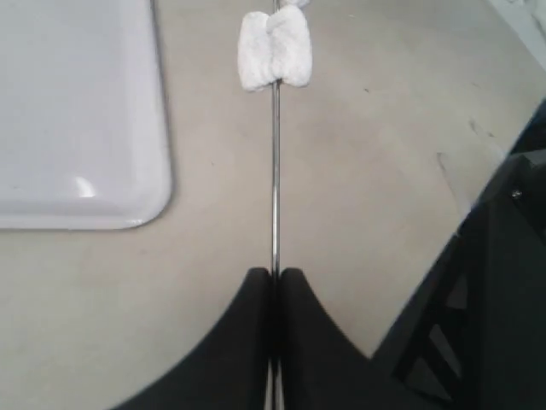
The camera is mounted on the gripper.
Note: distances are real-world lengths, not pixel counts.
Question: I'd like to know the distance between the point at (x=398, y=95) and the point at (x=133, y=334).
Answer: Measured in 3D, the distance from the point at (x=398, y=95) to the point at (x=133, y=334) is 34.2 cm.

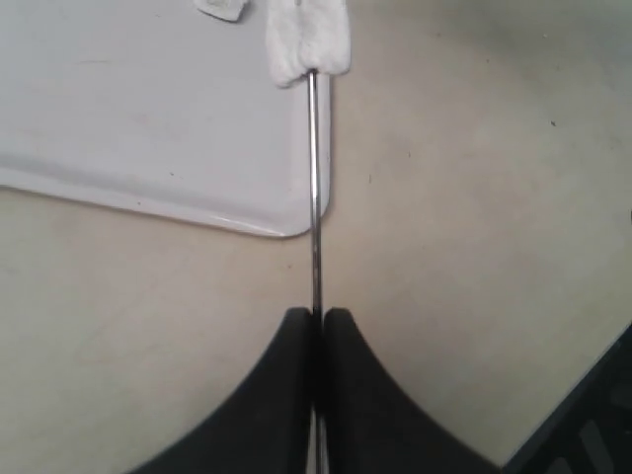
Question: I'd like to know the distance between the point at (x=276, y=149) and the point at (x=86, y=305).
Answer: Measured in 3D, the distance from the point at (x=276, y=149) to the point at (x=86, y=305) is 11.4 cm.

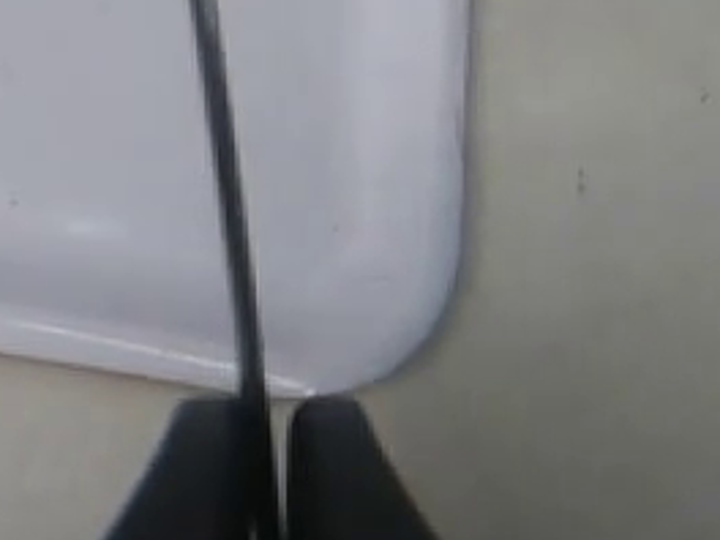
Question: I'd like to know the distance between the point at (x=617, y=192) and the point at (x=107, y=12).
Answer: Measured in 3D, the distance from the point at (x=617, y=192) to the point at (x=107, y=12) is 9.9 cm.

